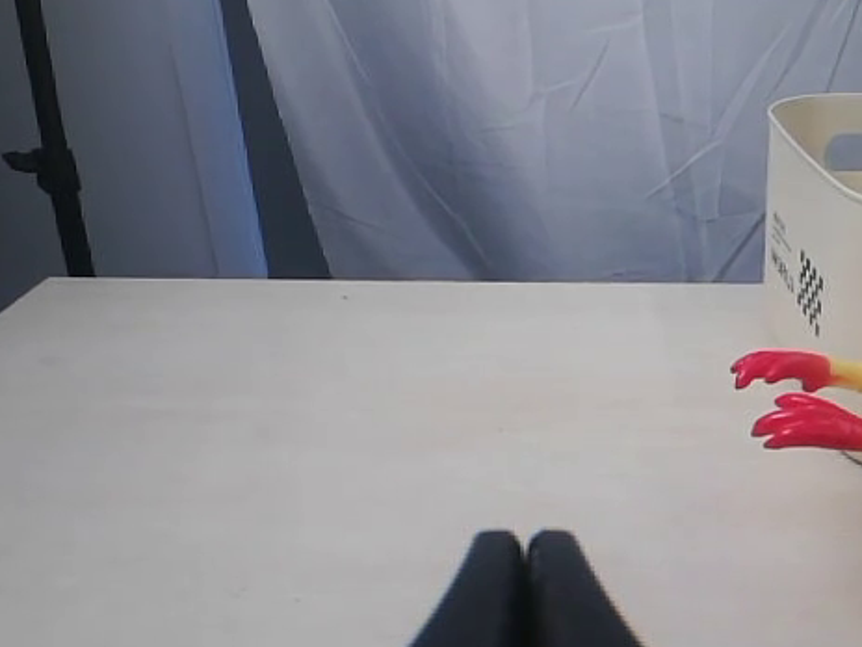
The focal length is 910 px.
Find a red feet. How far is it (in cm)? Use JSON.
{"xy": [807, 421], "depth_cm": 35.4}
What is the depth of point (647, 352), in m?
0.596
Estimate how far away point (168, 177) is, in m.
1.065
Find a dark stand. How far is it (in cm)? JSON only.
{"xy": [51, 160], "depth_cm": 77.1}
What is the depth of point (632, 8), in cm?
75.6
